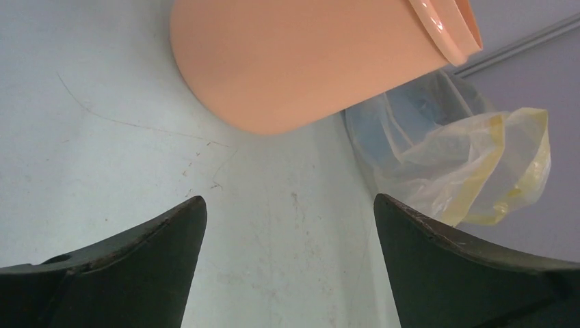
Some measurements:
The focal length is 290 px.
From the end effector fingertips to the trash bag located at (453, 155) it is 0.393m.
